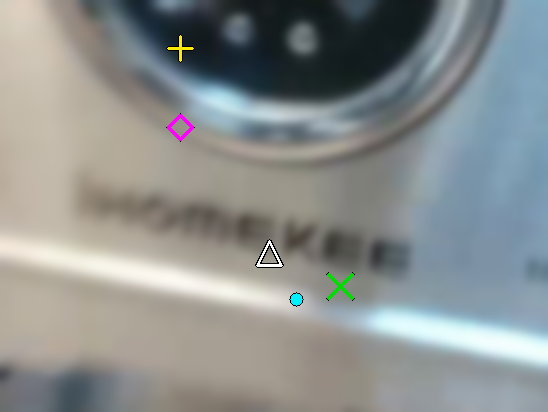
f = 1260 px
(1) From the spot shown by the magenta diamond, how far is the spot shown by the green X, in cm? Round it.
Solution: about 3 centimetres
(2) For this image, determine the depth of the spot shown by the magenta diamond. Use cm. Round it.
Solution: about 15 centimetres
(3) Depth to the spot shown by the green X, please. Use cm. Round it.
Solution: about 15 centimetres
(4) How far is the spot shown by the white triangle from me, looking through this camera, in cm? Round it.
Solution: about 15 centimetres
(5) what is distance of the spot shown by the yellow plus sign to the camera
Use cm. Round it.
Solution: about 15 centimetres
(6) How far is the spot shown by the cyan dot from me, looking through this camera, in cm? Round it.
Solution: about 16 centimetres
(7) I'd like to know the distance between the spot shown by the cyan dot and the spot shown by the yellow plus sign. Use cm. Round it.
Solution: about 3 centimetres
